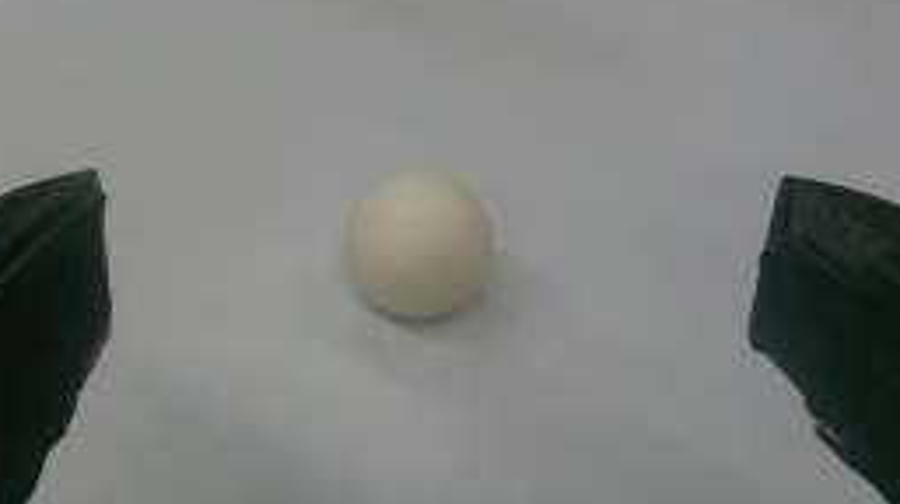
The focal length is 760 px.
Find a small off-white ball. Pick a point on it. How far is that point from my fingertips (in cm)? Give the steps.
Where the fingertips would meet: at (412, 215), depth ≈ 11.2 cm
Small off-white ball: at (418, 239), depth ≈ 19.4 cm
Forward = object depth - fingertip depth = 19.4 - 11.2 = 8.2 cm
Right of the fingertips ≈ 0.8 cm
Down from the fingertips ≈ 1.1 cm
Total distance = sqrt(forward^2 + right^2 + down^2) = sqrt(8.2^2 + 0.8^2 + 1.1^2) = 8.3 cm
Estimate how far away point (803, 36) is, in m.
0.33
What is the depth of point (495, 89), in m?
0.30
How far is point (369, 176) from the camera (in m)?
0.26
